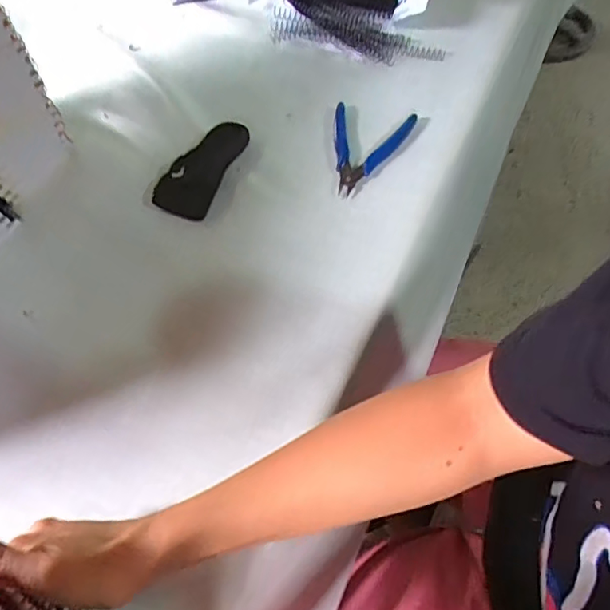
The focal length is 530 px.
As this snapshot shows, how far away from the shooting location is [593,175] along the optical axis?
1.506 meters

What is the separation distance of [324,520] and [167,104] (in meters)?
0.509

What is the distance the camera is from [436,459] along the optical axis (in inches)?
12.05

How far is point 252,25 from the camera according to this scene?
0.639 m

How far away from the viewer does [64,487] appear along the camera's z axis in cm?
38.5

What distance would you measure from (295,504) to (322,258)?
0.224m

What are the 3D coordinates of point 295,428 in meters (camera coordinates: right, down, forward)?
(-0.007, 0.091, 0.392)

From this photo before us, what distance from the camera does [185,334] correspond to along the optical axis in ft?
1.427

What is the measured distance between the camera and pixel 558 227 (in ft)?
4.922

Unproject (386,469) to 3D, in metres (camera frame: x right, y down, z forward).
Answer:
(0.047, 0.095, 0.306)

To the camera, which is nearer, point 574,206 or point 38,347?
point 38,347

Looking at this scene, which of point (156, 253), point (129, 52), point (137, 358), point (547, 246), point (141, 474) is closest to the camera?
point (141, 474)

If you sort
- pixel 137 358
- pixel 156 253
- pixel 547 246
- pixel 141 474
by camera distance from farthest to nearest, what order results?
pixel 547 246, pixel 156 253, pixel 137 358, pixel 141 474

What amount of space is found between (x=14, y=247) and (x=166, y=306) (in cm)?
17.4

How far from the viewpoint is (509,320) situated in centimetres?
135.6

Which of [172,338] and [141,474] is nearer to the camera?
[141,474]

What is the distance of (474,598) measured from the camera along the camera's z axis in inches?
17.13

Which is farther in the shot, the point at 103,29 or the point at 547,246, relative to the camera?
the point at 547,246

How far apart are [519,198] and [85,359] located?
4.348 feet

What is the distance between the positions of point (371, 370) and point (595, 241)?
4.311ft

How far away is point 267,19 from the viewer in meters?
0.631

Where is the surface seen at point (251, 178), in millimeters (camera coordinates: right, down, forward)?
(-52, -123, 515)

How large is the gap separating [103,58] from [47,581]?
1.936 ft
